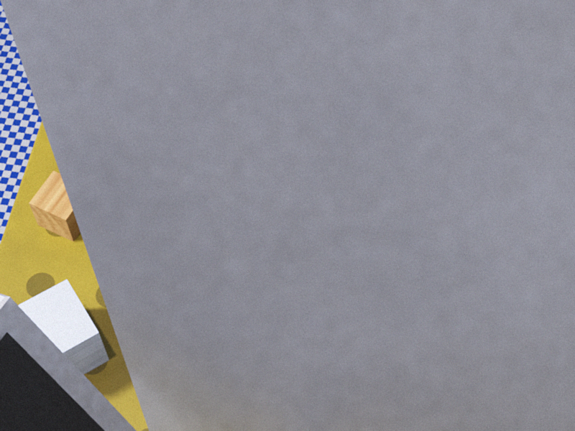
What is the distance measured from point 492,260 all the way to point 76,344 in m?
0.258

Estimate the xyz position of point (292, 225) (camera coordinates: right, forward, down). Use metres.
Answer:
(0.002, 0.277, 0.003)

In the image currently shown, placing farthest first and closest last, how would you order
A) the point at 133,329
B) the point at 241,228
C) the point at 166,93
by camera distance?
the point at 133,329
the point at 241,228
the point at 166,93

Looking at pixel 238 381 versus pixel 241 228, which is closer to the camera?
pixel 241 228

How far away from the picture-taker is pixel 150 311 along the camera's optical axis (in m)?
0.340

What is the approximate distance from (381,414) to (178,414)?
94mm

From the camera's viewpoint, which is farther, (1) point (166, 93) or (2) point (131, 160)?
(2) point (131, 160)

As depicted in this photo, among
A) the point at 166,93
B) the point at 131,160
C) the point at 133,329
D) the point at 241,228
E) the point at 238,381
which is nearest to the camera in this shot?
the point at 166,93

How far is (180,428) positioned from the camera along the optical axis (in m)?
0.448

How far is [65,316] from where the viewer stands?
0.481 meters

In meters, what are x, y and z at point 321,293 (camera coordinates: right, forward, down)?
(0.011, 0.311, 0.025)

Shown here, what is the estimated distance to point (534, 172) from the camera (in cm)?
23.9

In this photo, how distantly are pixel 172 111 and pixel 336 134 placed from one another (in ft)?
0.133

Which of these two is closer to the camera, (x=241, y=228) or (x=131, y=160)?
(x=131, y=160)

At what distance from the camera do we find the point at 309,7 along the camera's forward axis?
0.200 metres

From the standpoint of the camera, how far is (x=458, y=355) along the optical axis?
1.108ft

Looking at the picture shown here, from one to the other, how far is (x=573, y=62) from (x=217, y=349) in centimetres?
19.8

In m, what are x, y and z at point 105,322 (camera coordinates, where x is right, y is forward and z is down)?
(-0.097, 0.518, 0.057)

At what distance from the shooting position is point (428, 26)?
200 millimetres

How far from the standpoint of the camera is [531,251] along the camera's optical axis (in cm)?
27.1

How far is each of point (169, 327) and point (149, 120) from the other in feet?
0.416

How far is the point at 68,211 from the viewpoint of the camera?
525mm
